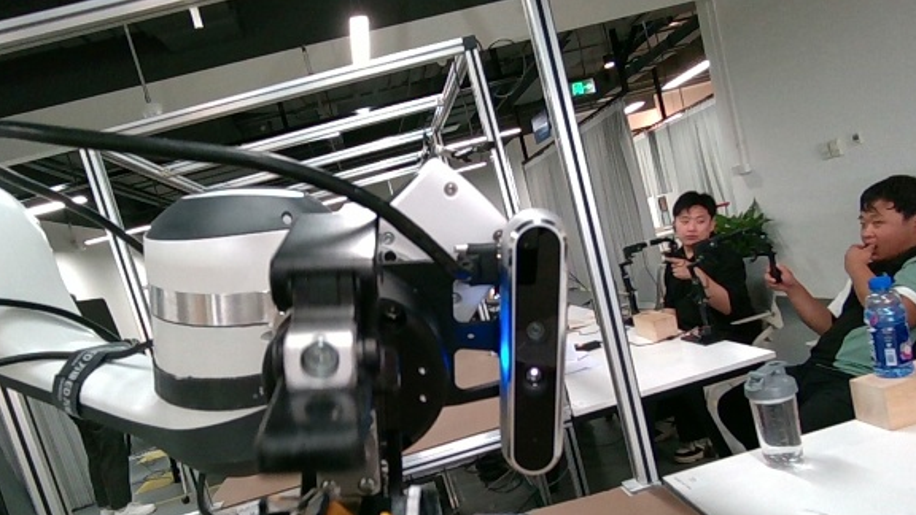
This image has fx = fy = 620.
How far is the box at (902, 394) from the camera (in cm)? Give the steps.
Physical span ≈ 9.9 cm
Opposite edges: (898, 378), (910, 424)
Span in pixels = √((910 − 898)² + (424 − 378)²) = 48 px
Depth = focal length × physical span ÷ span in pixels = 620 × 9.9 ÷ 48 = 127.9 cm
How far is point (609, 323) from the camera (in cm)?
124.1
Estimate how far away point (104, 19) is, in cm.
109.3
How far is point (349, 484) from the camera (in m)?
0.145
